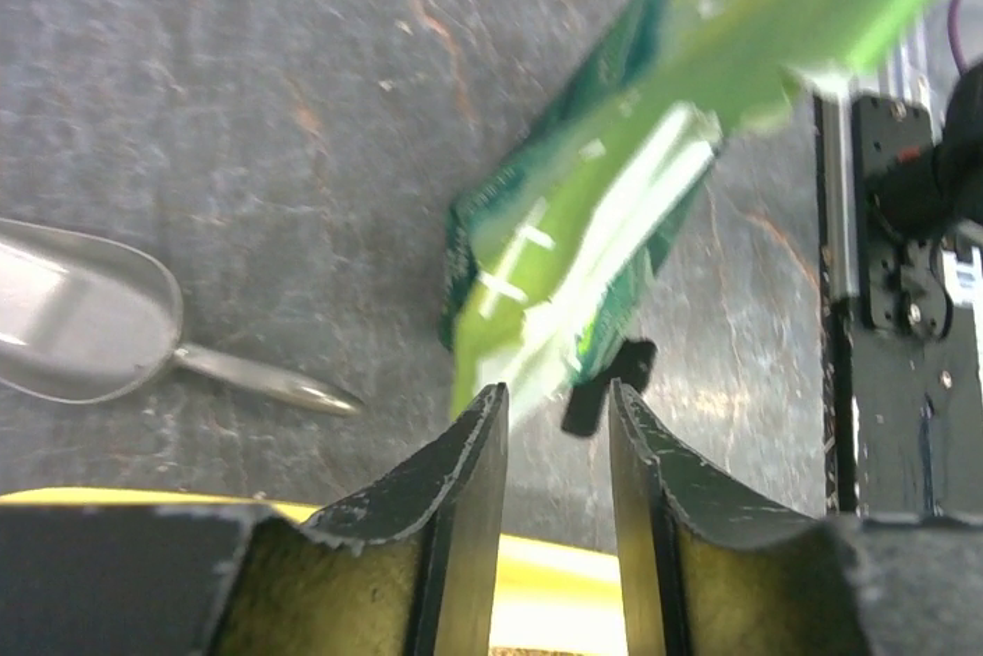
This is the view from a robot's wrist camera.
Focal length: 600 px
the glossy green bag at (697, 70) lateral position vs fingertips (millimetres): 37 to the right
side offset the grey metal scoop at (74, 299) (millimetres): 258 to the left
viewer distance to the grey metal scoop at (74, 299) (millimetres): 316
